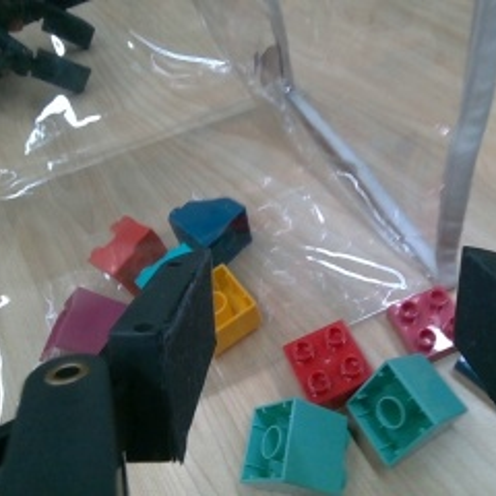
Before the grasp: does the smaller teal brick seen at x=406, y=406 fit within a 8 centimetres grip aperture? Yes.
